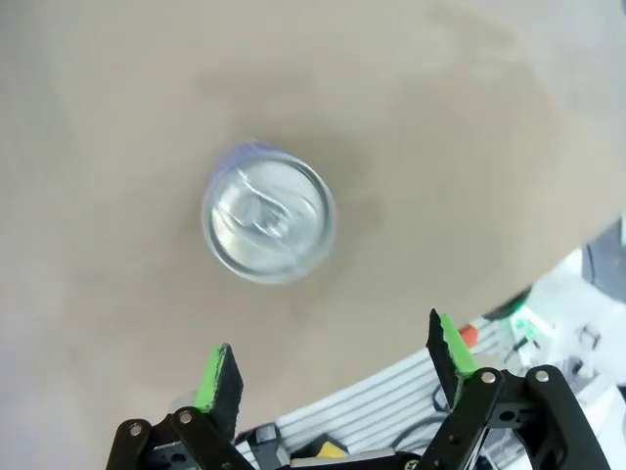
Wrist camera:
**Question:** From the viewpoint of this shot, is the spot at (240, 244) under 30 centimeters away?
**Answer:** yep

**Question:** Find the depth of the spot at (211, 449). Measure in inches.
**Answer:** 3.5 inches

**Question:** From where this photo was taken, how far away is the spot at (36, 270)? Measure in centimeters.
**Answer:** 23.8 centimeters

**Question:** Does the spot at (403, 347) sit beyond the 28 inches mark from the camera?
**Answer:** nope

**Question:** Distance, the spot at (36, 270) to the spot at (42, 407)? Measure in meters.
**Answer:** 0.174 meters

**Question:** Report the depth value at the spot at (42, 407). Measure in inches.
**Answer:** 10.9 inches

